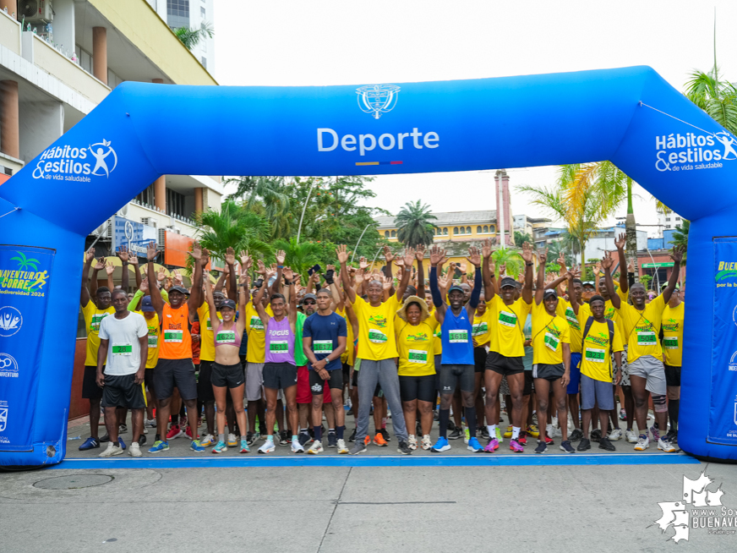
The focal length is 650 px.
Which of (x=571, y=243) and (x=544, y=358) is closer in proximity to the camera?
(x=544, y=358)

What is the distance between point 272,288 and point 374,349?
4.88 ft

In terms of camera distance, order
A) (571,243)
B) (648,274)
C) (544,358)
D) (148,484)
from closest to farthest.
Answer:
(148,484), (544,358), (648,274), (571,243)

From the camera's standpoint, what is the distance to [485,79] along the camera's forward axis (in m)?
6.88

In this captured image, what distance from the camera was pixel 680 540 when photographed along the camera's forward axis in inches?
174

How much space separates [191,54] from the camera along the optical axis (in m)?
28.2

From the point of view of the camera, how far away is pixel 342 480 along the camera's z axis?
20.2ft

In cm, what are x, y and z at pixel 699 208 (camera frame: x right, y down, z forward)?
(349, -72, 672)

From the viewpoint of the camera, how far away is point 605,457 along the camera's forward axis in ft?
22.7

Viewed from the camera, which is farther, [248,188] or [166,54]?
[248,188]

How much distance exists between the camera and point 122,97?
23.0 feet

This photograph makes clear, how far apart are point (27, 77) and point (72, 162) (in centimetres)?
1024

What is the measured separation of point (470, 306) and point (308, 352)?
198cm

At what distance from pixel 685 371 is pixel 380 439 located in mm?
3522

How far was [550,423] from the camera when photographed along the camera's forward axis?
7.99m

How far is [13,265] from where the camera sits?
684 cm

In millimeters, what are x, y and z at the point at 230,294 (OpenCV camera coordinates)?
(-1705, 224, 8035)

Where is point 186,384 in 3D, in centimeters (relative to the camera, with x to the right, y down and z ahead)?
(-214, 127, 767)

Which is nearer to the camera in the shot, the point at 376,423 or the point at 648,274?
the point at 376,423

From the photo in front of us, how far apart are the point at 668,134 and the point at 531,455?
3710 mm

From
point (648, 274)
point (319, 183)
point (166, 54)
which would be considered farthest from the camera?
point (648, 274)

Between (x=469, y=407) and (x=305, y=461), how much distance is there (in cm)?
199

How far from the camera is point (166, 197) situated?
29.7 m
